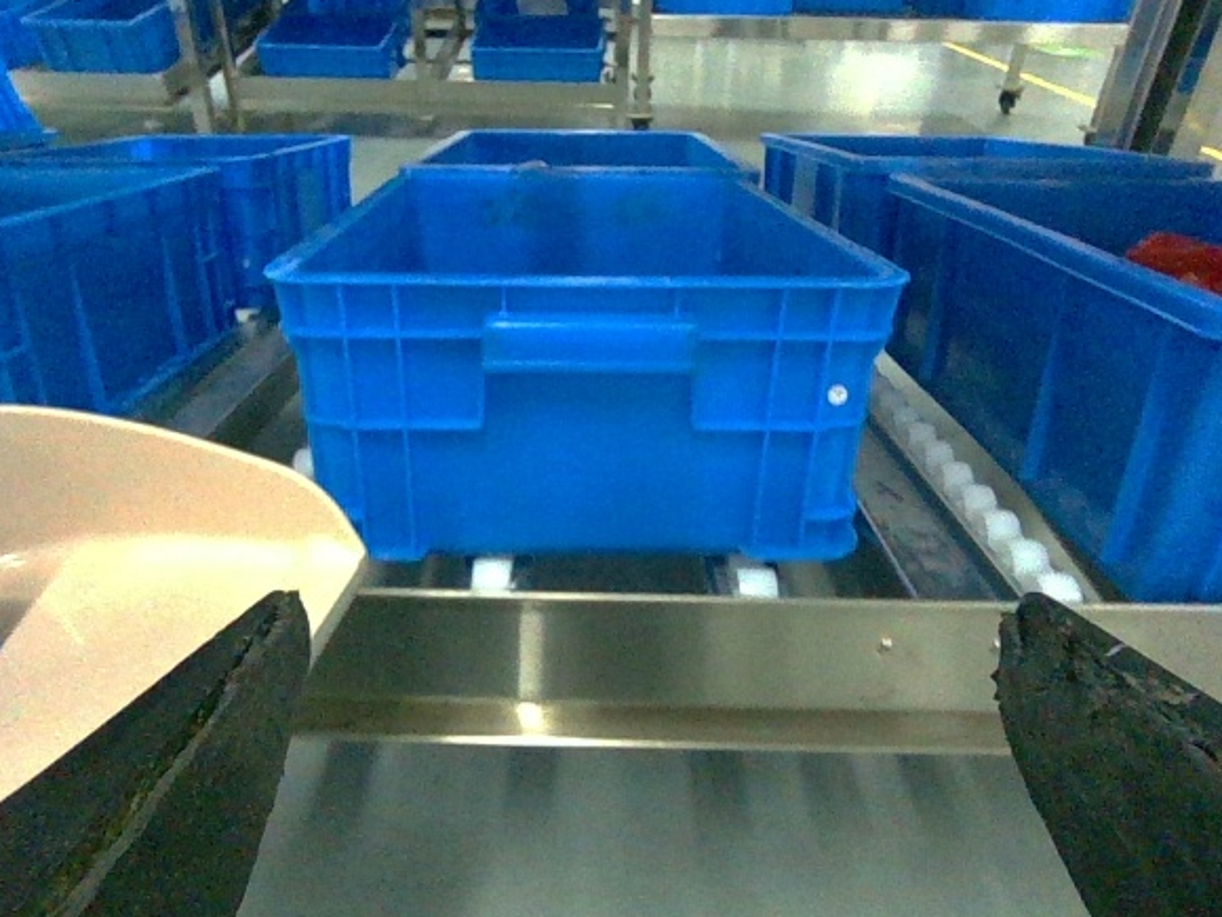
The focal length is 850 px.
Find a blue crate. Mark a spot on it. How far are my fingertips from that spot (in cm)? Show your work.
Where the fingertips would meet: pixel (646, 626), depth: about 10.1 cm
Blue crate: pixel (567, 361), depth: about 40.0 cm
Forward = object depth - fingertip depth = 40.0 - 10.1 = 29.9 cm
Right of the fingertips: about -1.1 cm
Down from the fingertips: about -5.8 cm
Total distance = sqrt(forward^2 + right^2 + down^2) = sqrt(29.9^2 + (-1.1)^2 + (-5.8)^2) = 30.5 cm
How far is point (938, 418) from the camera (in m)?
0.71
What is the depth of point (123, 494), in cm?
29.8
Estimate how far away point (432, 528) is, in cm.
46.6
